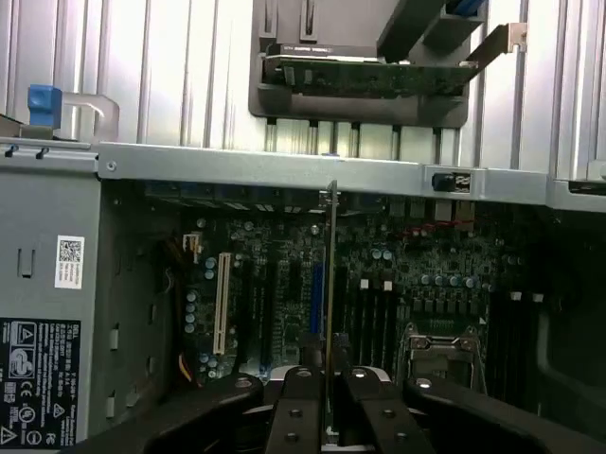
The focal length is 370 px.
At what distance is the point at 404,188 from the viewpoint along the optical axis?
0.185 meters

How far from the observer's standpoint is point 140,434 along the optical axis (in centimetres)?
7.6

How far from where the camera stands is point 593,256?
0.290 m

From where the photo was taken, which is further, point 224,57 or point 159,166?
point 224,57

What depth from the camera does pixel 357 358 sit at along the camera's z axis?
33.3 centimetres

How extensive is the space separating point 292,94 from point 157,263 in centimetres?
17.9

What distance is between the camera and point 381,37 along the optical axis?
0.337 m

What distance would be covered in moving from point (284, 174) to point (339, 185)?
2.8 cm

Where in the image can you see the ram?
(331, 284)

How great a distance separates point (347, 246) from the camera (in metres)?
0.337

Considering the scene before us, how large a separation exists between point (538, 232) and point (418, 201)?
4.94 inches

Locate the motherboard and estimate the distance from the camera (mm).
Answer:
[431, 275], 339 mm

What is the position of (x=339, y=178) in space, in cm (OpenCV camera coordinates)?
(1.8, -2.6, 18.3)

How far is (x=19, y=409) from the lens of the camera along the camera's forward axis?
7.22 inches

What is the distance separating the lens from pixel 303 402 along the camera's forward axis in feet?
0.298

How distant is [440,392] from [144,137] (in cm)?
32.9

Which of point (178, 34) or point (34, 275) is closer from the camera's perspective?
point (34, 275)

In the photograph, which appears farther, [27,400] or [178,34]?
[178,34]

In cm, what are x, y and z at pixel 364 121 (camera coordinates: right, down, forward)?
(5.9, -10.4, 35.3)
